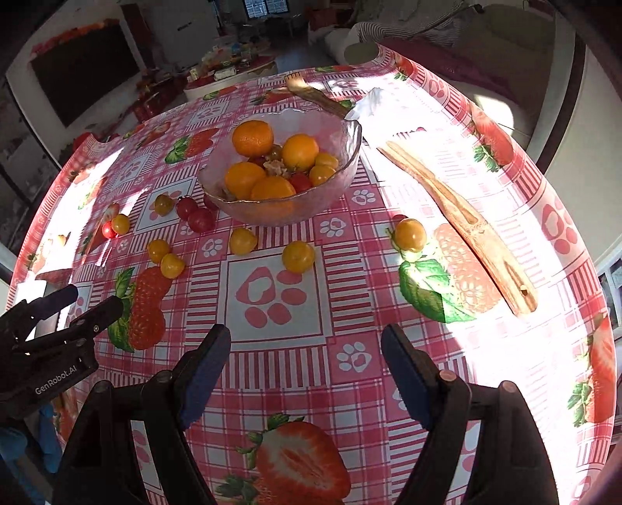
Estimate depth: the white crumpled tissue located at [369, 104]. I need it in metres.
0.199 m.

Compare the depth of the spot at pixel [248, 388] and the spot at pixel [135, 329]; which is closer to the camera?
The spot at pixel [248, 388].

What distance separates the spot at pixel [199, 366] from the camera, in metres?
0.077 m.

